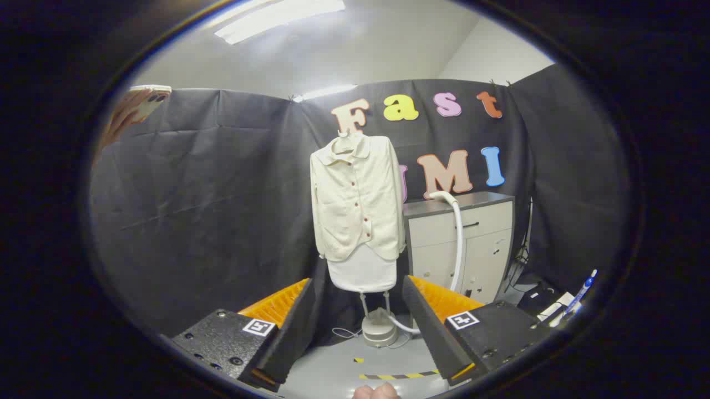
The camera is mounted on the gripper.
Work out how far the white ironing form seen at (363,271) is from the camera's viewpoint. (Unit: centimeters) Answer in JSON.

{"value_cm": 81.2}

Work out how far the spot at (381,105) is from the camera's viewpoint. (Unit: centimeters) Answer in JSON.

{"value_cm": 103.8}

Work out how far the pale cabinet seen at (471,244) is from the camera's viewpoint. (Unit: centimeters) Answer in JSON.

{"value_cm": 68.1}

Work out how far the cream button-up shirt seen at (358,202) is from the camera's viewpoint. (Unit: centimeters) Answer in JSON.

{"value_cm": 79.0}

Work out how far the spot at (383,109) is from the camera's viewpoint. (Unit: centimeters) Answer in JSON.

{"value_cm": 104.2}

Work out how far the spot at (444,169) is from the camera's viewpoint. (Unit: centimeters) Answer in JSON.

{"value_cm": 104.2}

